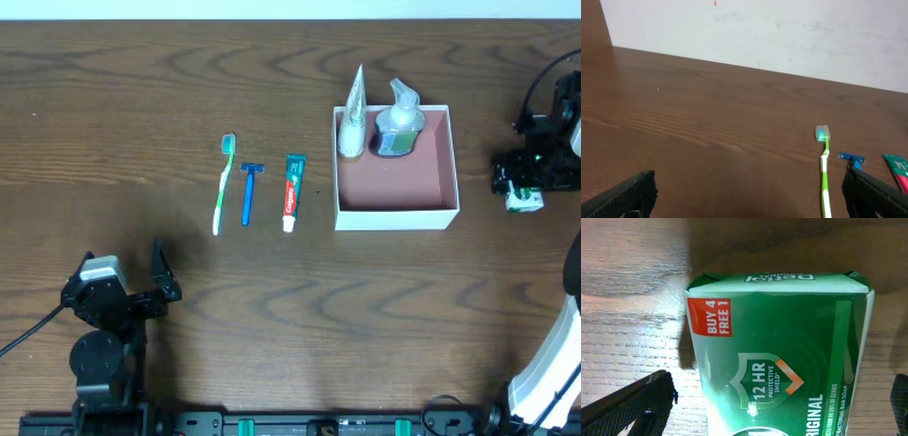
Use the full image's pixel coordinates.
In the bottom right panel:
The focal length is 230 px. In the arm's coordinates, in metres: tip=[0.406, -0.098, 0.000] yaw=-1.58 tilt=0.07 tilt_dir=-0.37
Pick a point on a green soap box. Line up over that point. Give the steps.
Green soap box: at (781, 337)
Going straight down, the gripper lands at: (778, 391)
Gap right in the image ≈ 0.001 m
Gap up in the image ≈ 0.034 m
Image right, in the arm's axes = (cos(yaw), sin(yaw)) = (cos(-1.58), sin(-1.58)) = (-0.009, -1.000)
Image up, in the arm's axes = (-sin(yaw), cos(yaw)) = (1.000, -0.009)
Move = gap right × image right + gap up × image up = 0.001 × (-0.009, -1.000) + 0.034 × (1.000, -0.009) = (0.034, -0.001) m
Target = tip + move = (0.406, -0.098) + (0.034, -0.001) = (0.440, -0.099) m
Distance to move = √(0.034² + (-0.001)²) = 0.034 m
Lined up already (within 0.02 m)? 0.034 ≥ 0.02, so no
